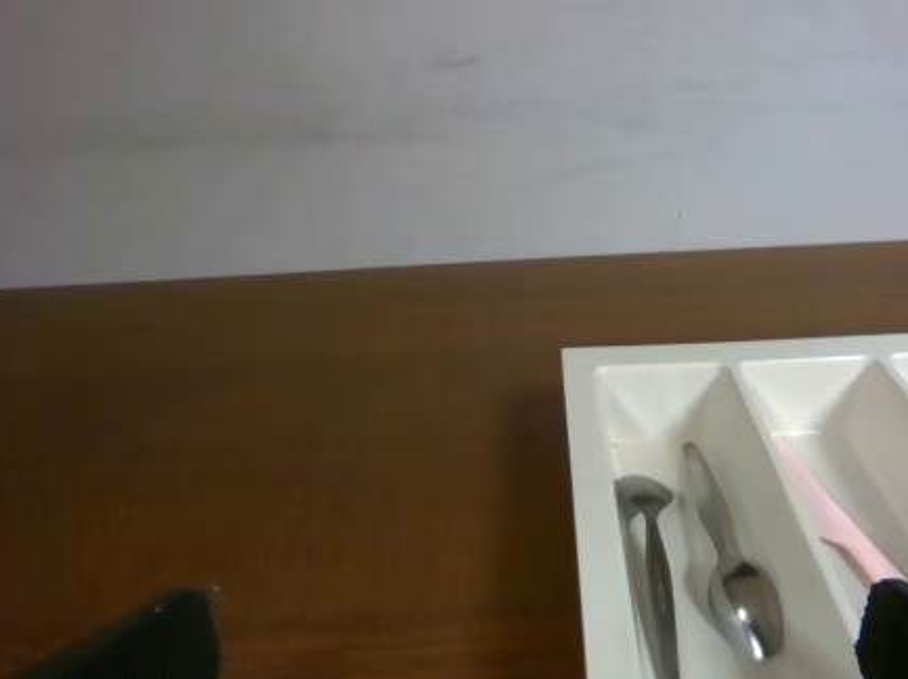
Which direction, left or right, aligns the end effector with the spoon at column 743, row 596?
right
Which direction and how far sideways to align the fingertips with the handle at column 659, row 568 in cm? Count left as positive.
-5.3
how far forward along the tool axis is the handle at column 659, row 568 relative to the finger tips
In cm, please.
16.8
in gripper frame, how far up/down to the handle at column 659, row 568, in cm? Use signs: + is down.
14.1
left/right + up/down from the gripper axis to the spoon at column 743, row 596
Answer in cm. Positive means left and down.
-8.4, 13.6
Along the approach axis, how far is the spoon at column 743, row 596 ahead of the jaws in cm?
14.6
